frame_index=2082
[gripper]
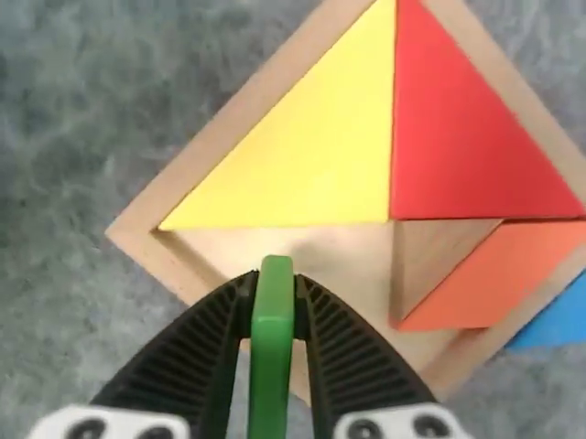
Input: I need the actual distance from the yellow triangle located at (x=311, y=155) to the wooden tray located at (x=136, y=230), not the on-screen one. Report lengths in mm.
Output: 55 millimetres
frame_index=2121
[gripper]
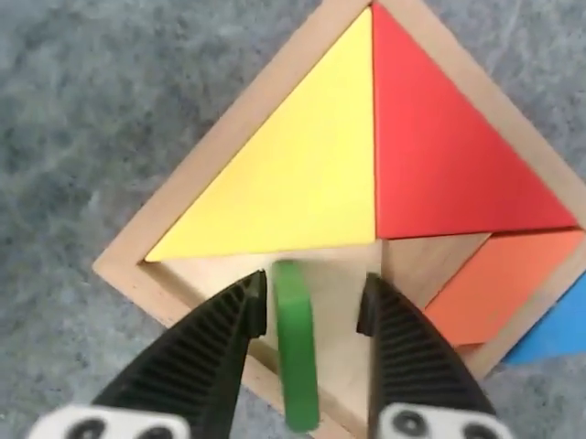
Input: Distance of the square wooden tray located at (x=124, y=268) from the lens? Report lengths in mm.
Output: 120 millimetres
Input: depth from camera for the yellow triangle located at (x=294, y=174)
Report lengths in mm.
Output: 121 millimetres
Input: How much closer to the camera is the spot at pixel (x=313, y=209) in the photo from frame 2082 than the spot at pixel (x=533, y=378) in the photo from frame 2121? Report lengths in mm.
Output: 30 millimetres
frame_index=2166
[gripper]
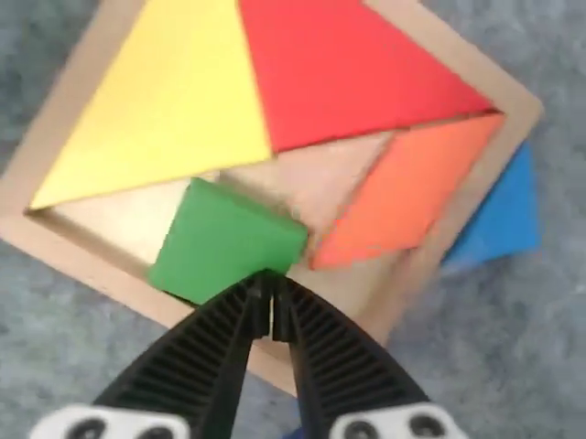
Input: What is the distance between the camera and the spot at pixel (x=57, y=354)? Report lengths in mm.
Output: 130 millimetres
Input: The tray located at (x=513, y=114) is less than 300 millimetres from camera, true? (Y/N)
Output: Y
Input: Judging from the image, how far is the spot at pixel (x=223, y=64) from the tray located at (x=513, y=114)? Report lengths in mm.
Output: 88 millimetres
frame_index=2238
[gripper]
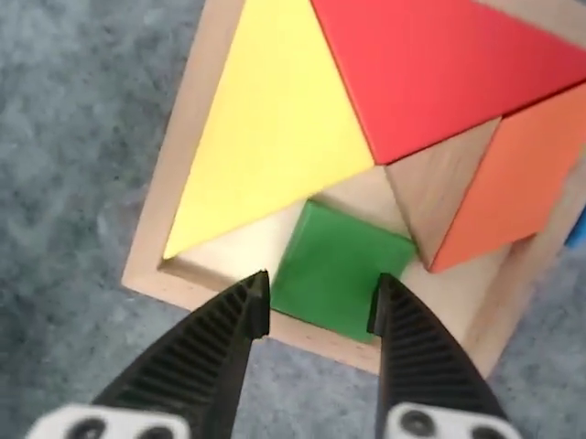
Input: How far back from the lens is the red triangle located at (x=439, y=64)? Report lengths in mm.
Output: 110 millimetres
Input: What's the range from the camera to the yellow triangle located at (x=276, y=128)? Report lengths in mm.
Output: 115 millimetres
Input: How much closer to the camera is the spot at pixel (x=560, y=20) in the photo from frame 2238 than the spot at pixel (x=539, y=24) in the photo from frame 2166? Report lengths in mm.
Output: 24 millimetres
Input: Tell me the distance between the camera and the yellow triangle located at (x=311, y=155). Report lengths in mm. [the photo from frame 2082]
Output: 121 millimetres
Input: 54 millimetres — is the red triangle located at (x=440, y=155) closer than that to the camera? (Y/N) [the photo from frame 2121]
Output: N
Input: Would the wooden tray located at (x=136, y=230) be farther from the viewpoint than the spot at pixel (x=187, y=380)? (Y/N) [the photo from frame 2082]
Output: Y
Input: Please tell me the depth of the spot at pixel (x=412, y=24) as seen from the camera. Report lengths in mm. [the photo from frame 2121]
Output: 119 millimetres
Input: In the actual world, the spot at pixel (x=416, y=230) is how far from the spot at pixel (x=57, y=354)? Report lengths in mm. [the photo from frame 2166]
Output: 119 millimetres
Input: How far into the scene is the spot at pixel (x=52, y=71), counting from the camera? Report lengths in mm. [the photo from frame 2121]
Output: 117 millimetres
